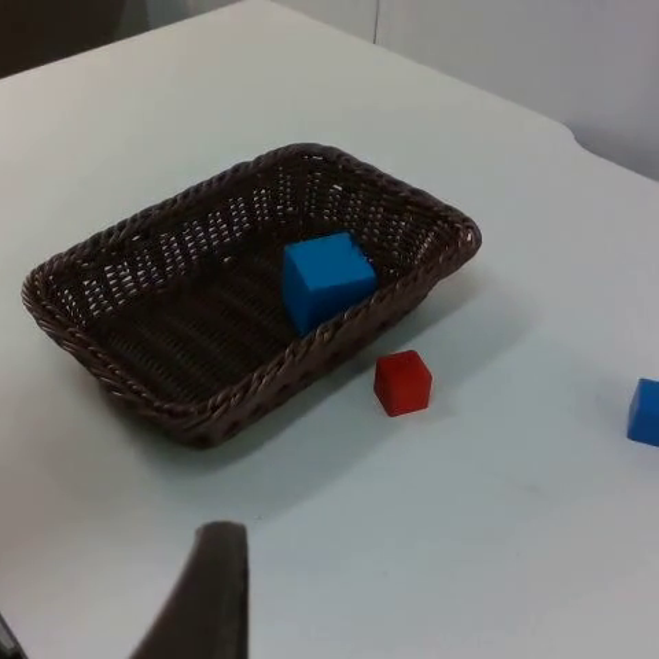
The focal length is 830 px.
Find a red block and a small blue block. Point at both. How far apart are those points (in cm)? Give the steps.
Red block: at (404, 378), depth ≈ 53.9 cm
Small blue block: at (645, 404), depth ≈ 51.8 cm
Offset in the image plane ≈ 14.3 cm
Depth offset = 53.9 - 51.8 = 2.1 cm
Distance = sqrt(offset in the image plane^2 + depth offset^2) = sqrt(14.3^2 + 2.1^2) = 14.5 cm
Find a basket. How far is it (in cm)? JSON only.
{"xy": [166, 302], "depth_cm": 63.3}
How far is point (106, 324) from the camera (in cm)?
61.0
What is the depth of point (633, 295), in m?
0.64
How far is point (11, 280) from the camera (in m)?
0.67
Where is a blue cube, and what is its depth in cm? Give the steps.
Pixel: (331, 278)
Edge pixels: (283, 298), (360, 251)
Apparent span = sqrt((360 - 283)^2 + (298 - 251)^2) = 90 px
True span ≈ 6.4 cm
Depth = focal length * true span / apparent span = 830 * 6.4 / 90 = 59.0 cm
